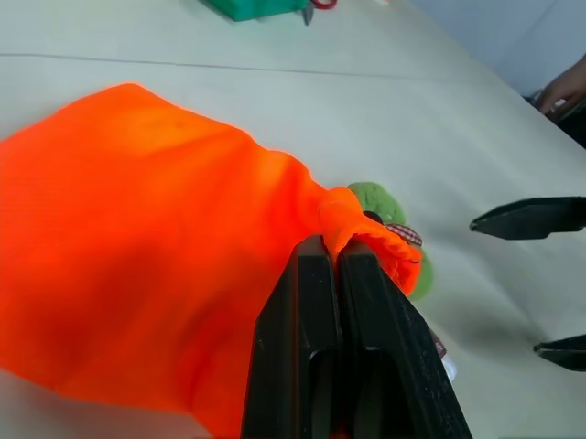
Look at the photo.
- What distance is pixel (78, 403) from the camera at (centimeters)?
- Its depth is about 11.0 centimeters.
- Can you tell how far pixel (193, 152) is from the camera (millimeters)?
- About 174 millimeters from the camera.
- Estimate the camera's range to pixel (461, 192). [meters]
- That's 0.313 meters.
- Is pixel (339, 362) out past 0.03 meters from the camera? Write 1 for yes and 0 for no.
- 1
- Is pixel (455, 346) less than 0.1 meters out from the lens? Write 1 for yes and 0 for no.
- 0
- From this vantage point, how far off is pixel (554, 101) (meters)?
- Somewhere near 0.871 meters.
